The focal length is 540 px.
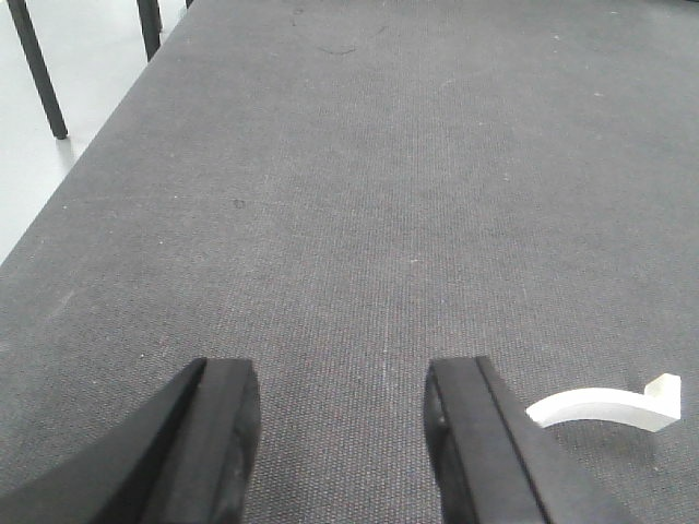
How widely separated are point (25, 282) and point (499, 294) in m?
0.283

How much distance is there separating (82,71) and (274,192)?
1908mm

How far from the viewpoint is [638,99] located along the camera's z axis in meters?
0.529

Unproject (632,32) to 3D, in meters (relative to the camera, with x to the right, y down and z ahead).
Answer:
(0.347, -0.238, 0.637)

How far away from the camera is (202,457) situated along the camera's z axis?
7.9 centimetres

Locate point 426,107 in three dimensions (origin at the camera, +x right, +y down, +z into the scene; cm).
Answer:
(8.3, -11.6, 48.6)

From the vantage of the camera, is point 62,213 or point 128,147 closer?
point 62,213

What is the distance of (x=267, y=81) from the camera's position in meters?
0.495

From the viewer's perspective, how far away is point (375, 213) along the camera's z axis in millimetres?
384

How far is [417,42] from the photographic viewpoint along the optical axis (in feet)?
1.876

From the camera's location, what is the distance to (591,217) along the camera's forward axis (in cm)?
40.1

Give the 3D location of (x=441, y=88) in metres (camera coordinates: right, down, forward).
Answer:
(0.102, -0.139, 0.510)

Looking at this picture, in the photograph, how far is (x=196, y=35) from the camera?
21.46 inches

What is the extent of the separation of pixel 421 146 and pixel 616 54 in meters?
0.303

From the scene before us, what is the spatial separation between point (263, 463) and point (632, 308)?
244 millimetres

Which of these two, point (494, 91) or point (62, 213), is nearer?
point (62, 213)

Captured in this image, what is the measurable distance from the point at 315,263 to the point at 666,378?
201 millimetres

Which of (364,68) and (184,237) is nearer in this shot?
(184,237)

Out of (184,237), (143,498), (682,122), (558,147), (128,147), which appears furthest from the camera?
(682,122)

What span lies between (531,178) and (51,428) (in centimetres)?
35.8

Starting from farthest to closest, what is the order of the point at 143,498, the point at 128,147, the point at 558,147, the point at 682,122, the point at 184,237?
1. the point at 682,122
2. the point at 558,147
3. the point at 128,147
4. the point at 184,237
5. the point at 143,498

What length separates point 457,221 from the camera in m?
0.386

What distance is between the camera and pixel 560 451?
3.09 inches
